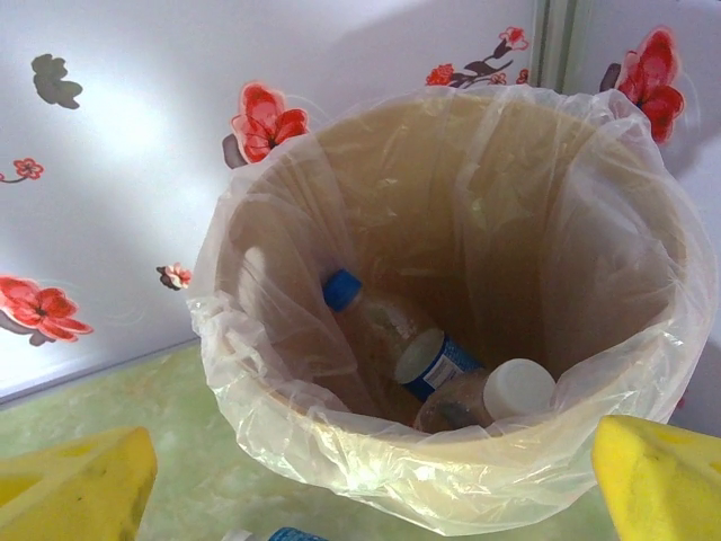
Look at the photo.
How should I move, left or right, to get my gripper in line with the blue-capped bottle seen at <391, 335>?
right
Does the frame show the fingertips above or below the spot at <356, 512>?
above
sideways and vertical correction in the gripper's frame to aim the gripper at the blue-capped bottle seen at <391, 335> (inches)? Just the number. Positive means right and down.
[1, 5]
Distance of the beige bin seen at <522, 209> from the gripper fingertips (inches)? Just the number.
9
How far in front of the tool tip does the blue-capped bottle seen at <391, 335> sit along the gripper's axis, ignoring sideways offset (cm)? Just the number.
23
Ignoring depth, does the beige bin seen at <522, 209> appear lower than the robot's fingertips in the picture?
no
